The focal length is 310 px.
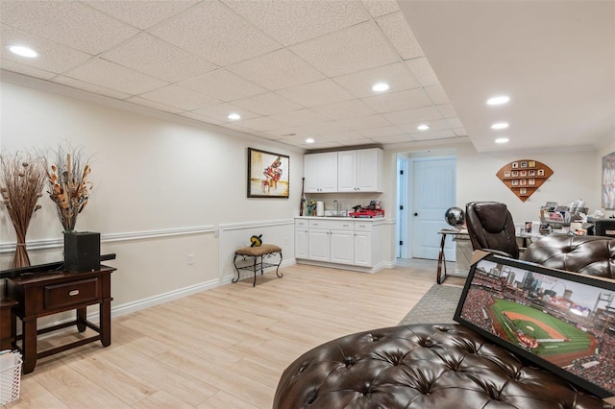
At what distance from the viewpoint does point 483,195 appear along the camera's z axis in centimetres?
509

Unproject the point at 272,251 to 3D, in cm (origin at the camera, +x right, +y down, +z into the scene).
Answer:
(-53, 71, 476)

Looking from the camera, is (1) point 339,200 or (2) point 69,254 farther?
(1) point 339,200

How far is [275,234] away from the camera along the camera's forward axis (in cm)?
562

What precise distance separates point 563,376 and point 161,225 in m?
3.82

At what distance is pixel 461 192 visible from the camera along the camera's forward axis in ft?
17.3

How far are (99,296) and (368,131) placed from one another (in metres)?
3.78

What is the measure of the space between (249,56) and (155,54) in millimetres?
671

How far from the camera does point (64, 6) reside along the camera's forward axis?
66.9 inches

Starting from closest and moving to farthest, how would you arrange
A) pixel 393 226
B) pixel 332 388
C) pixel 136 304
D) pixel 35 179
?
pixel 332 388
pixel 35 179
pixel 136 304
pixel 393 226

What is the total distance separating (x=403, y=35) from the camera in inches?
77.4

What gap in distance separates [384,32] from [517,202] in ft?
13.6

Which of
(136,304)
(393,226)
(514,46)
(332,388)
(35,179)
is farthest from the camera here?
(393,226)

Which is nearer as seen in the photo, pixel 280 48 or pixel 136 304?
pixel 280 48

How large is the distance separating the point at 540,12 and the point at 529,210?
4363 millimetres

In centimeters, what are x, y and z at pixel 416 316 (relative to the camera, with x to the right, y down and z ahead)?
(117, 120, 335)

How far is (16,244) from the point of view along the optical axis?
258 centimetres

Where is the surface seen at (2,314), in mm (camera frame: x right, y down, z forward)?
(-2159, 779, 2219)

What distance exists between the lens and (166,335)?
2891 millimetres

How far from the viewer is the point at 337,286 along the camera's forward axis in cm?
455

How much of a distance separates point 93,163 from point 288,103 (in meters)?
2.07

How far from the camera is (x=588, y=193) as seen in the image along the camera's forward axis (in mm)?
4422

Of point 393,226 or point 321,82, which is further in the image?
point 393,226
